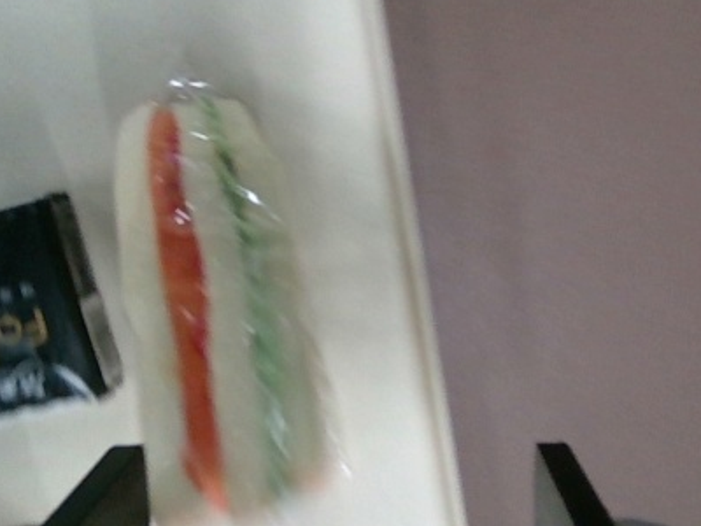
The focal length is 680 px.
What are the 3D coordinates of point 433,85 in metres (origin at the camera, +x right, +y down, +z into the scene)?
(0.032, -0.068, 0.253)

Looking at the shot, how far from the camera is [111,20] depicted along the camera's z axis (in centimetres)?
24.3

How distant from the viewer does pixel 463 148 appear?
0.845 feet

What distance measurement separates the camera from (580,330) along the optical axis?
27.1 cm

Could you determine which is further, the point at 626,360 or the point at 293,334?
the point at 626,360

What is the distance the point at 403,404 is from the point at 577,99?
139 millimetres

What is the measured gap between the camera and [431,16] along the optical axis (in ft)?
0.816

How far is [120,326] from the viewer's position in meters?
0.258

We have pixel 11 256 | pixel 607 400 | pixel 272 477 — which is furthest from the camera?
pixel 607 400

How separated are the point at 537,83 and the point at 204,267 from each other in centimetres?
14.6

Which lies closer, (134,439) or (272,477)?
(272,477)

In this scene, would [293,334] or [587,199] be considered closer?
[293,334]

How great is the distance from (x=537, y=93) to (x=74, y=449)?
8.85 inches

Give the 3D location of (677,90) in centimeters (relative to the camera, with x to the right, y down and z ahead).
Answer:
(13.0, -6.9, 25.7)

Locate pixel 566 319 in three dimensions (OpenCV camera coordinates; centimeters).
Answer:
(8.8, 2.3, 27.1)

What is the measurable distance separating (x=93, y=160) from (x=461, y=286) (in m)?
0.147

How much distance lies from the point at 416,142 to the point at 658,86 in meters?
0.099

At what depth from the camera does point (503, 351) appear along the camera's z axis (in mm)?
272

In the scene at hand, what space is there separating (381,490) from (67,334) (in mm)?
135

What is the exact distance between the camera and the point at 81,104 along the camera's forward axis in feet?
0.813

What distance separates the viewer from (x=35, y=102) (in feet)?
0.810

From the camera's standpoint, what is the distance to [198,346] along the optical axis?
20.0 cm

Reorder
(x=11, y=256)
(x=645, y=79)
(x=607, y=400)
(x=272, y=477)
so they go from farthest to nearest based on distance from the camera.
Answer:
(x=607, y=400)
(x=645, y=79)
(x=11, y=256)
(x=272, y=477)
